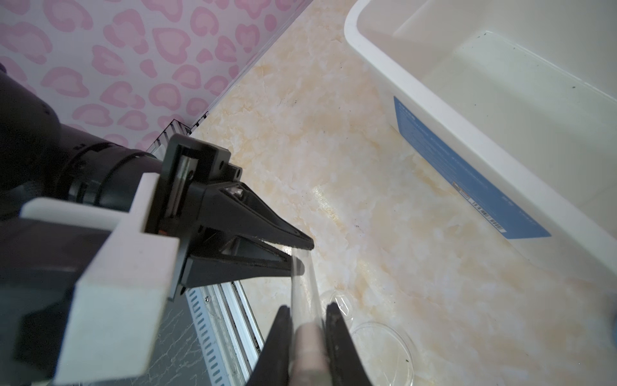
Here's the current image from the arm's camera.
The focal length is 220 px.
### Pixel <520, 212> is less than 8 centimeters from camera, true? Return a boolean.
False

### Please tell me whether pixel <126, 12> or pixel <551, 298> is farther from the camera.
Pixel <126, 12>

### Please tell me the depth of pixel <328, 194> as seen from the camera.
Approximately 37.4 centimeters

### between pixel <377, 281> and pixel <54, 182> which is further from camera
Pixel <377, 281>

### Judging from the image, how far is pixel <126, 12> from pixel <377, 281>?
Approximately 63.2 centimeters

